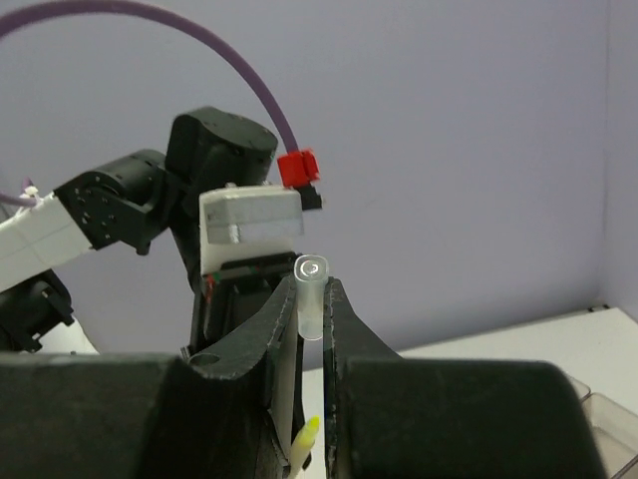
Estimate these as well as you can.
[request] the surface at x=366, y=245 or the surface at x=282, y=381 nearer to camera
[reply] surface at x=282, y=381
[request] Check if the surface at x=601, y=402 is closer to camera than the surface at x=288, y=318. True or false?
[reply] false
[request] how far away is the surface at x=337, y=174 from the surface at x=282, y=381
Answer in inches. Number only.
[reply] 24
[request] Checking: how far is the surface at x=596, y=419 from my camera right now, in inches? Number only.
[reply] 21
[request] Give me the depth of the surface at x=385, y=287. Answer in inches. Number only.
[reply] 29
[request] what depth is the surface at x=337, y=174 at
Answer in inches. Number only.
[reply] 26
